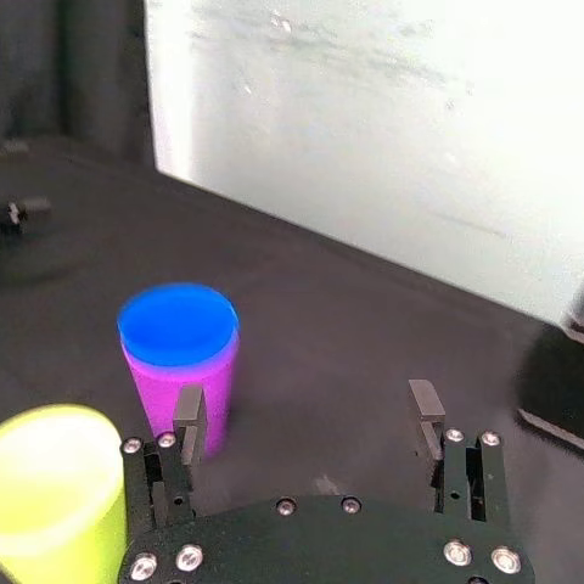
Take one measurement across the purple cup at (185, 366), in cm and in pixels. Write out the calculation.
Real size: about 5.8 cm
Edge pixels: (126, 358), (232, 373)
Size in pixels = sqrt((232 - 126)^2 + (373 - 358)^2) = 107 px
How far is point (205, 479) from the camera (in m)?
0.29
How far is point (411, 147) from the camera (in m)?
0.72
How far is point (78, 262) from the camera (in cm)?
48.6
